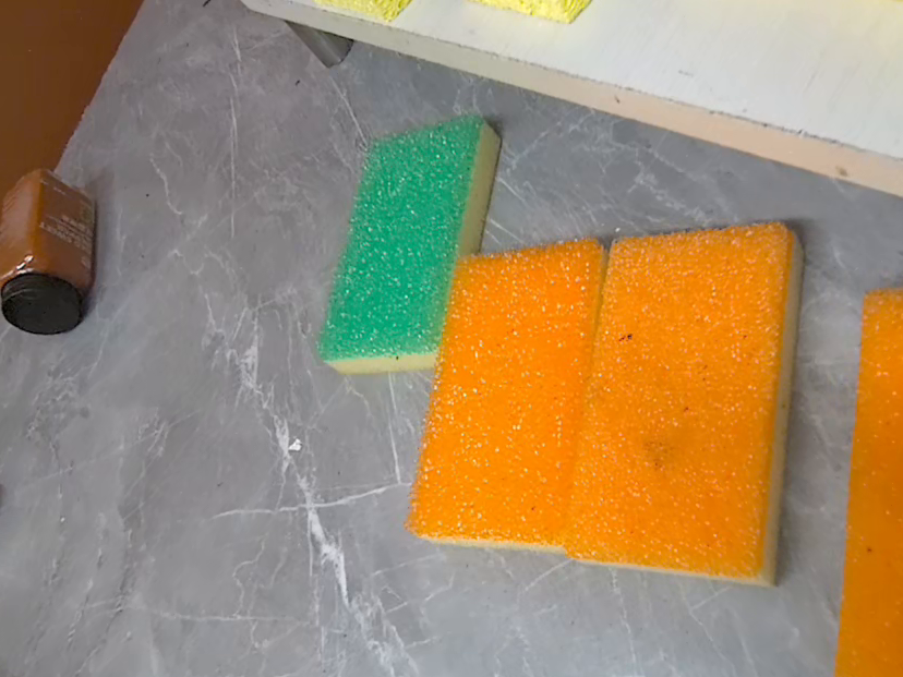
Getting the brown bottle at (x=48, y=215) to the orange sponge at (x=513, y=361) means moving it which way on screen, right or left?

right

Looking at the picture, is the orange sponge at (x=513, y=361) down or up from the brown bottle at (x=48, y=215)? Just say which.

down

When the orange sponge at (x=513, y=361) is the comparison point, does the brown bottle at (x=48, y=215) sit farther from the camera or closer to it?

farther

